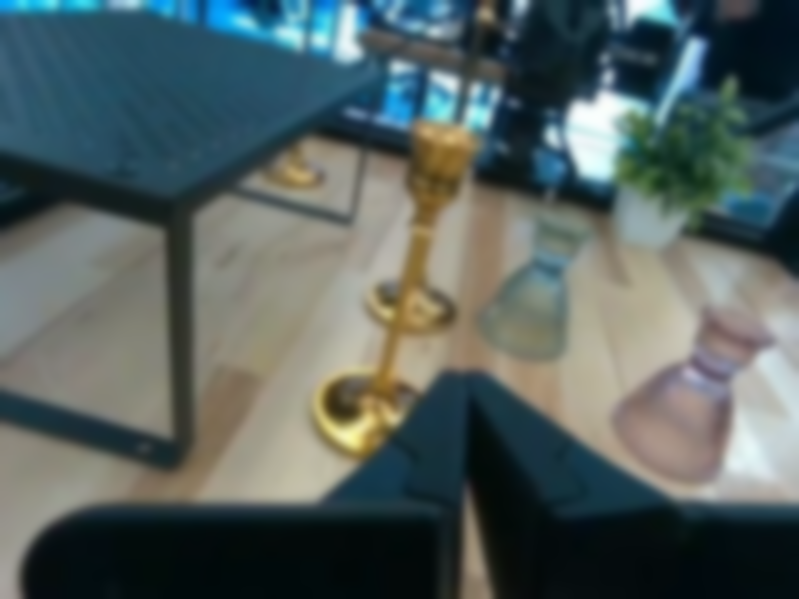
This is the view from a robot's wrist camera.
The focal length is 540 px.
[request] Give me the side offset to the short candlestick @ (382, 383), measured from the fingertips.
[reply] Left: 3.0 centimeters
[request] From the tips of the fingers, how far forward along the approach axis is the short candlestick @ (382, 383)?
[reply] About 16.8 centimeters
